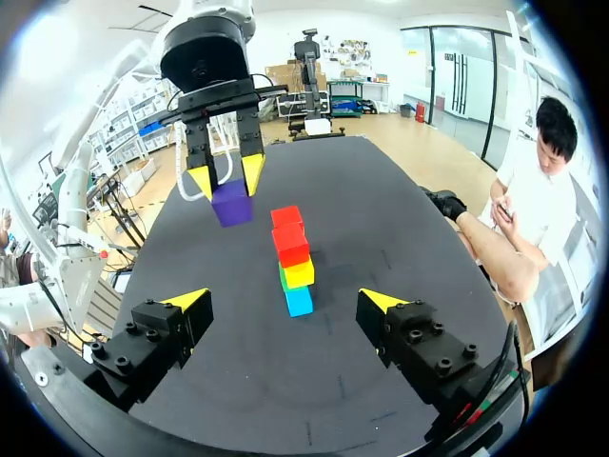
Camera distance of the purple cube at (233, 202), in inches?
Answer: 6.6 in
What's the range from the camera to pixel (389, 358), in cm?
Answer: 6.0 cm
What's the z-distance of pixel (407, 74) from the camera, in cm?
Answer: 325.6 cm
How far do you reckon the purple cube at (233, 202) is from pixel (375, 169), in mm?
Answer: 448 mm
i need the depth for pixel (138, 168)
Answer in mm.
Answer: 2474 mm
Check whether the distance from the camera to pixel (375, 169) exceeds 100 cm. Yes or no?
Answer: no
